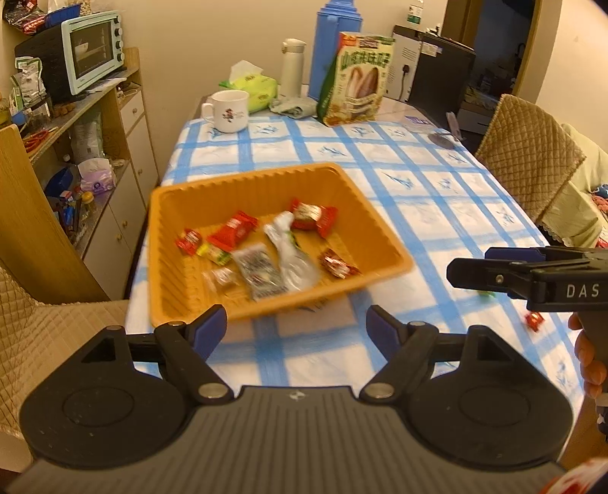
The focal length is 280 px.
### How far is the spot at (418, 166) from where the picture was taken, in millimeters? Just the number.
585

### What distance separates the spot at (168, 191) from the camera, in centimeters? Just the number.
35.0

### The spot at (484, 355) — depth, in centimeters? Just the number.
7.1

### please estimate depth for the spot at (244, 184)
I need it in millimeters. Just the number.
385

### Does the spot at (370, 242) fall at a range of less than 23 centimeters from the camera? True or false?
False.

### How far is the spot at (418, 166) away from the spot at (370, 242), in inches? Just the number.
13.5

